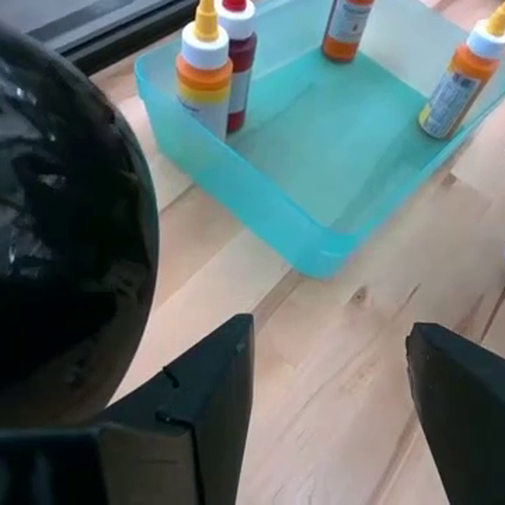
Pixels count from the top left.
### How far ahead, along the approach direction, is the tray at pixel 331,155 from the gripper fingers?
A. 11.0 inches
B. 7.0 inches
A

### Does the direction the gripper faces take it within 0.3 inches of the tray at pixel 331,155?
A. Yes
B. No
B

